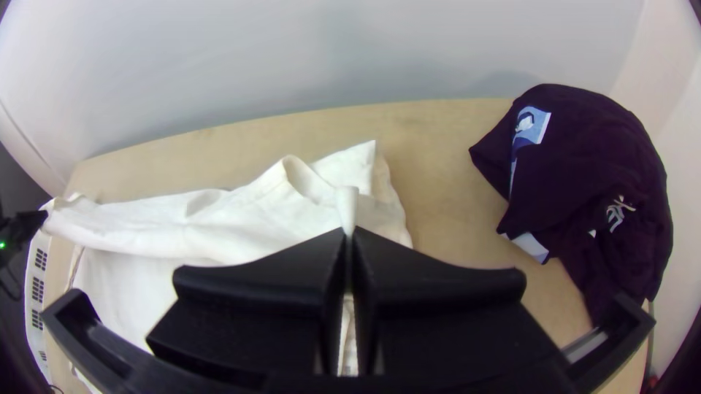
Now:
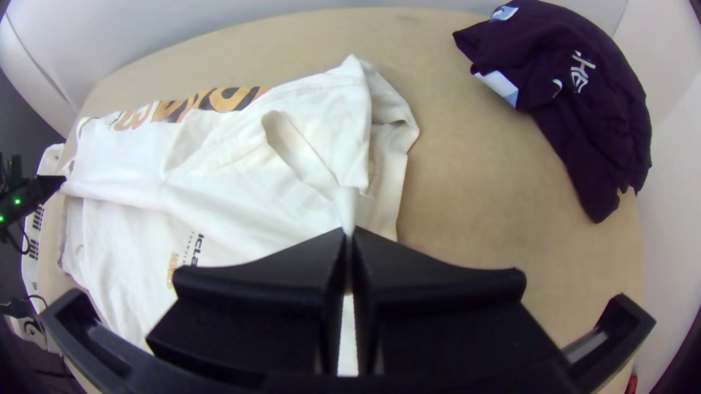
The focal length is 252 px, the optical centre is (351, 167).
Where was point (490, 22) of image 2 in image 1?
[519, 144]
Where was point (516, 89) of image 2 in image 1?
[547, 251]
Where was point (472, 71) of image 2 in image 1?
[499, 228]
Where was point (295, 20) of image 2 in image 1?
[275, 128]
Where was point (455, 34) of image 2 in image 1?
[471, 150]
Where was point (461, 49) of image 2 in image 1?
[480, 169]
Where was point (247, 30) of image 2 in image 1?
[221, 139]
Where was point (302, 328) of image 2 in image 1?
on the gripper
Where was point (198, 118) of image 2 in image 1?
hidden
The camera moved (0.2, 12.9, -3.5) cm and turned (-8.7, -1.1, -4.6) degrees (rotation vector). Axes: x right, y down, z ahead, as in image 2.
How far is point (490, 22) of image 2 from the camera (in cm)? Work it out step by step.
Match in image 1: (519, 144)
Lens distortion: too large to triangulate
Depth ≈ 21.9 cm
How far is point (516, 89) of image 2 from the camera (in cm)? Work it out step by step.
Match in image 1: (547, 251)
Lens distortion: too large to triangulate
Depth ≈ 18.8 cm
